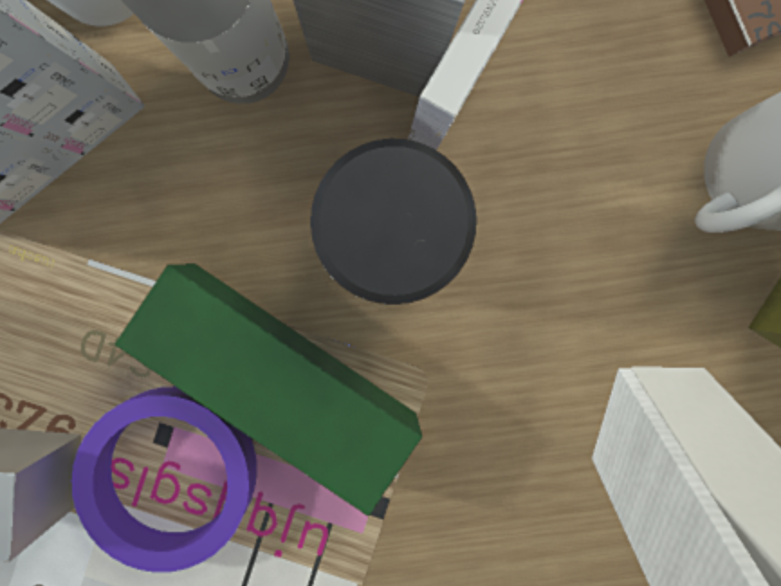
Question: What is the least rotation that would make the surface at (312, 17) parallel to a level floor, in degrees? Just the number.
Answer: 90

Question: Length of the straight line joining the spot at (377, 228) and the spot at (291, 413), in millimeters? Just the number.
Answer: 124

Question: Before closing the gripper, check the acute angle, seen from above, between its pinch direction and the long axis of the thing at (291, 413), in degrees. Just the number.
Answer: 33

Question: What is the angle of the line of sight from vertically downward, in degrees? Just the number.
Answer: 4

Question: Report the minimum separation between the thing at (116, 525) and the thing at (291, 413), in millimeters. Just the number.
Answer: 10

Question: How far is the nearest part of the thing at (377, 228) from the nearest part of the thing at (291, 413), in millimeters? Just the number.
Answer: 45

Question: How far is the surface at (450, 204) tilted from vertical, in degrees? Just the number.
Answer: 90

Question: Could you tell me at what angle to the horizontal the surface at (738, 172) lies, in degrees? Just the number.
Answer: 86

